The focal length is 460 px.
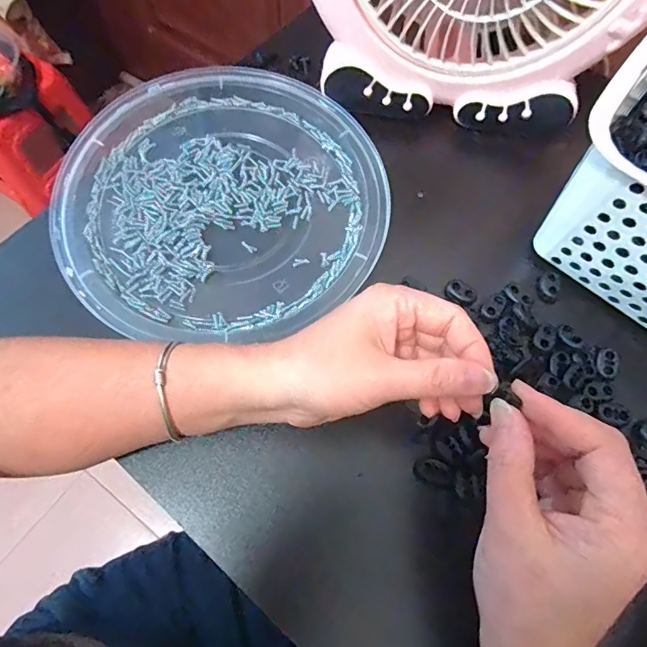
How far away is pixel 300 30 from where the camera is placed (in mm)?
404

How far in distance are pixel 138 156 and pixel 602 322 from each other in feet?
1.24

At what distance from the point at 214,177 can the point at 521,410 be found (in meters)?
0.27

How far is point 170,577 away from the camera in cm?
40.5

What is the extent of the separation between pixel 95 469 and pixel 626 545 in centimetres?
110.6

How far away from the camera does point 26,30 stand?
1.14m

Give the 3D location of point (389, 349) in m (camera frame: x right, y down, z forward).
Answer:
(0.033, 0.013, 0.232)

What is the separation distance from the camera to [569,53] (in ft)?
1.09

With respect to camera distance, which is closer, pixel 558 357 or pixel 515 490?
pixel 515 490

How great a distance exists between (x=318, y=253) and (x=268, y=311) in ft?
0.19

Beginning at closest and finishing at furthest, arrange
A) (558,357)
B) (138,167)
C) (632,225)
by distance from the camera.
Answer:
(632,225)
(558,357)
(138,167)

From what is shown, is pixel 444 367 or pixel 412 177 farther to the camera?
pixel 412 177

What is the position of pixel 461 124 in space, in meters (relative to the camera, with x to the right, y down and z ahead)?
(0.115, -0.168, 0.384)

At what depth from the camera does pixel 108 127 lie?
1.165 ft

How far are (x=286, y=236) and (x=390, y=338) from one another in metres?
0.14

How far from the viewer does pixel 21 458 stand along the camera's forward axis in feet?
0.81

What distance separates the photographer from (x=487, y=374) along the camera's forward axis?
214mm

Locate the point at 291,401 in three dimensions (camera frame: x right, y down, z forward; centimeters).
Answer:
(-1.6, 3.9, 23.0)

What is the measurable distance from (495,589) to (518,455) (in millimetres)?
56

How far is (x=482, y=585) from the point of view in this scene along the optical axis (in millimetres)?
203

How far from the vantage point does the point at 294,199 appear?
1.145ft

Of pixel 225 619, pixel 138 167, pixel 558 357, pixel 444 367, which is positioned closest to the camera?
pixel 444 367
